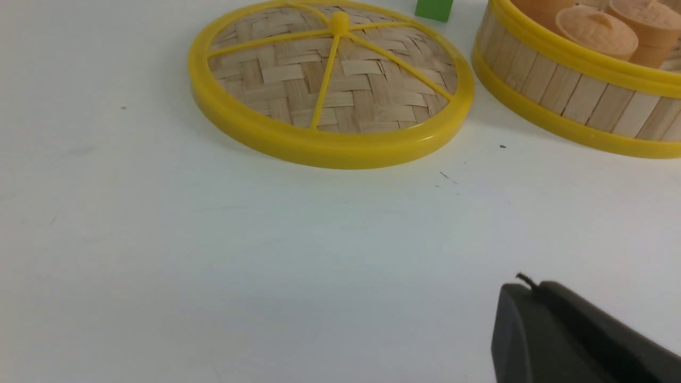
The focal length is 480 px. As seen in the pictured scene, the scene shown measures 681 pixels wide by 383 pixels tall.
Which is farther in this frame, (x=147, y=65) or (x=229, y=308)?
(x=147, y=65)

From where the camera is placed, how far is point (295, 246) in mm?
263

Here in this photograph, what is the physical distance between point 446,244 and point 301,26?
203 millimetres

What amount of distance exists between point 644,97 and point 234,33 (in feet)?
0.975

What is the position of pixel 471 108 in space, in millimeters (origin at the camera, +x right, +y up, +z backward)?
(102, 71, -384)

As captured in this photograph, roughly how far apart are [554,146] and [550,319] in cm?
29.4

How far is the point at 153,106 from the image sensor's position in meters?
0.335

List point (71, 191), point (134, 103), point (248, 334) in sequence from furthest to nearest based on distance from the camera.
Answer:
point (134, 103) > point (71, 191) > point (248, 334)

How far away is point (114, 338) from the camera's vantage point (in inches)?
8.42

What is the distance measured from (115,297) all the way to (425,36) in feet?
1.012

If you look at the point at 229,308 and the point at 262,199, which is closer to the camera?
the point at 229,308

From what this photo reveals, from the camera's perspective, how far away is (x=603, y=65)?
0.328m

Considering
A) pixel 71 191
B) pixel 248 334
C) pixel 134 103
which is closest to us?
pixel 248 334

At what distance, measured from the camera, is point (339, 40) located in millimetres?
354

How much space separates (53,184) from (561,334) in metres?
0.276

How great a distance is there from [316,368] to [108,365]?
0.089 meters

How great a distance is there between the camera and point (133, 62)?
371mm

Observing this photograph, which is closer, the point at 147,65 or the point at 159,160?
the point at 159,160

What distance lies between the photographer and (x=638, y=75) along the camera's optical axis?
1.061 feet

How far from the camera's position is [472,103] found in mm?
388

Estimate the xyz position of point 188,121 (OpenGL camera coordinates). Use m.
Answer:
(-0.105, 0.052, -0.328)

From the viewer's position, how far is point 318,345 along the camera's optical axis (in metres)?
0.223

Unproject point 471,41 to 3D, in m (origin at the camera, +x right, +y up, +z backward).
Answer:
(0.125, 0.151, -0.466)
